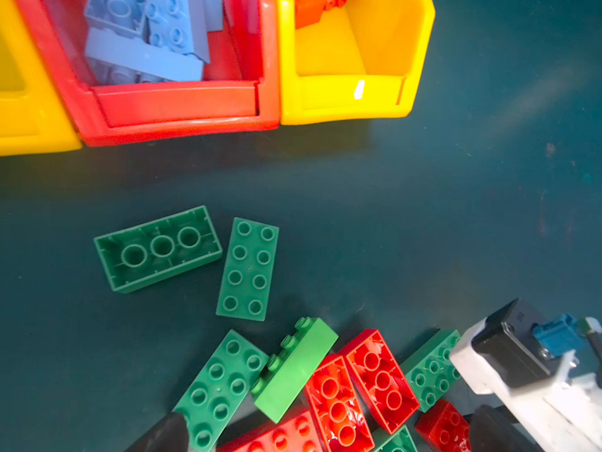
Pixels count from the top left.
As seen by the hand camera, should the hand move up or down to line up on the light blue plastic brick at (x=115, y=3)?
Up.
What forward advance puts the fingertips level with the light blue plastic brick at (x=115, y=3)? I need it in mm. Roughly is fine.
Roughly 167 millimetres.
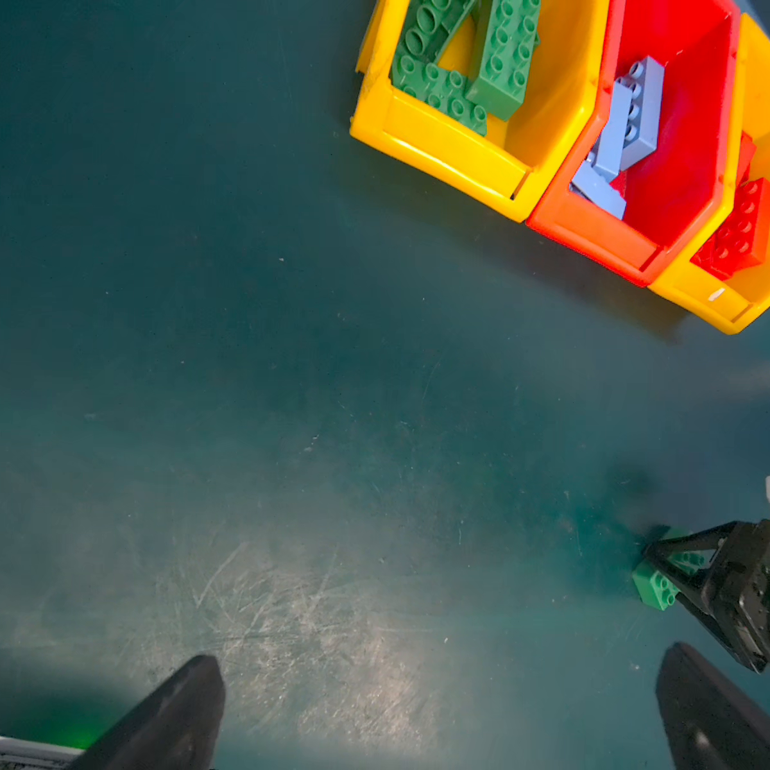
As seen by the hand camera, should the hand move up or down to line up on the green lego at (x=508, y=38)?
Up.
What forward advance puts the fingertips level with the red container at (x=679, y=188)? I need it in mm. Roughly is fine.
Roughly 282 millimetres.
